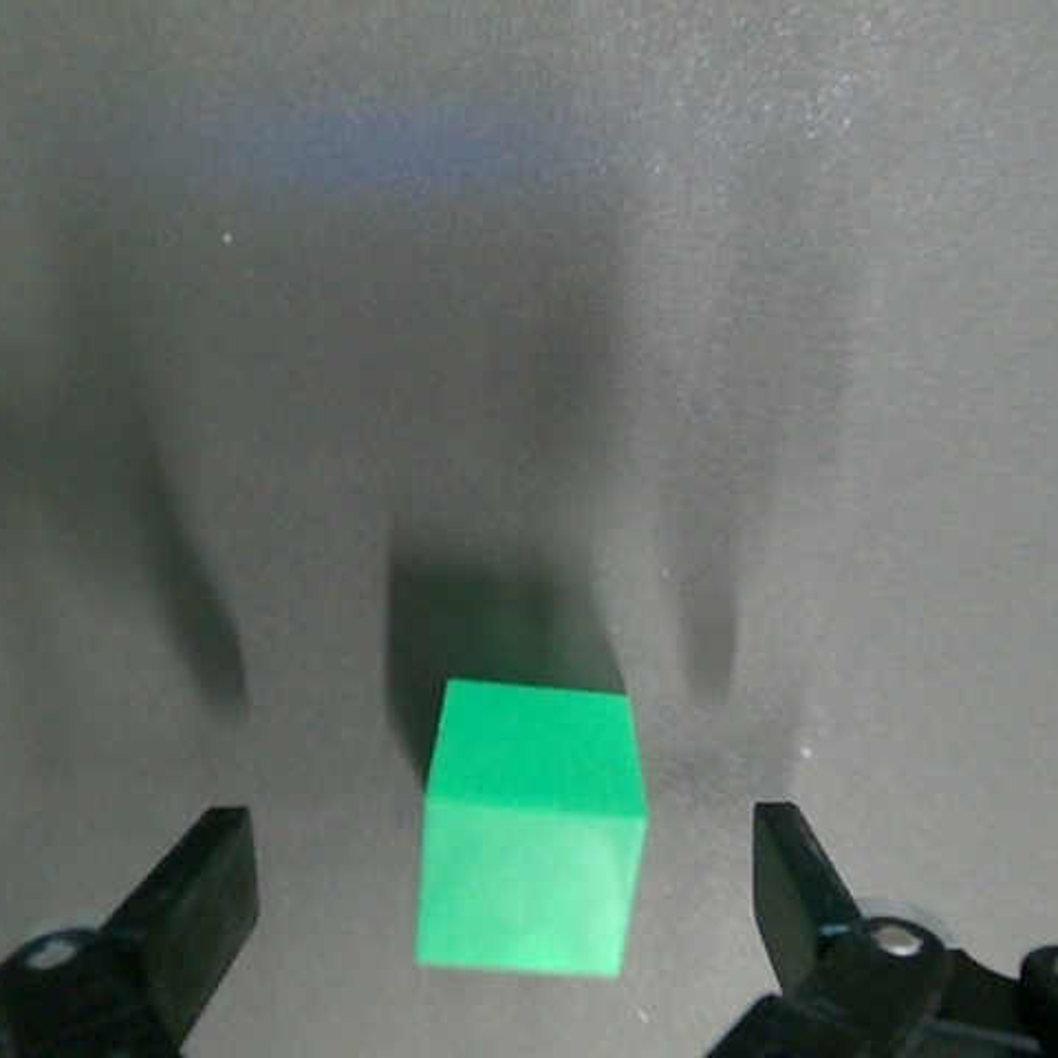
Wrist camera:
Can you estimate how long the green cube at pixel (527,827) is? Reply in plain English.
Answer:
I'd say 4.8 centimetres.
